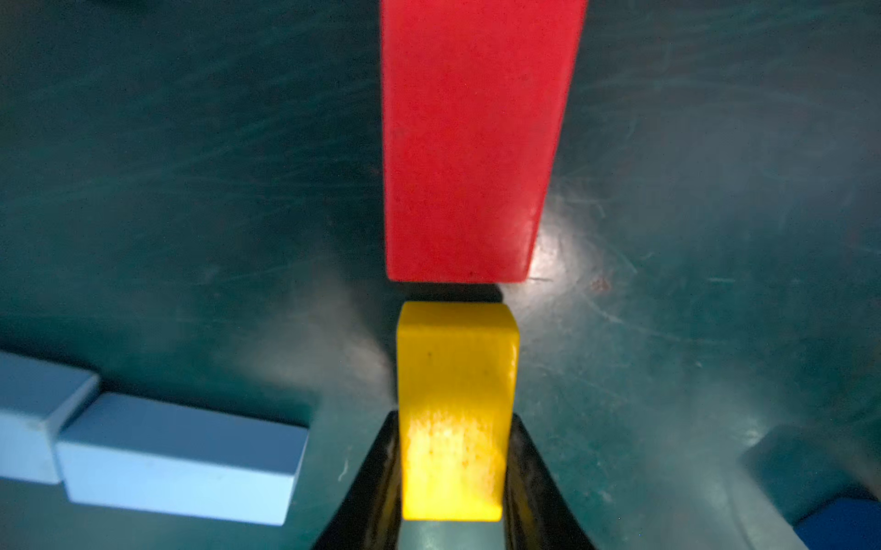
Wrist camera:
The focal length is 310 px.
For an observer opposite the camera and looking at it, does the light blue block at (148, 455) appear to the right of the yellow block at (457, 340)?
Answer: yes
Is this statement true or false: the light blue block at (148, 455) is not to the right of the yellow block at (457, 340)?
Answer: true
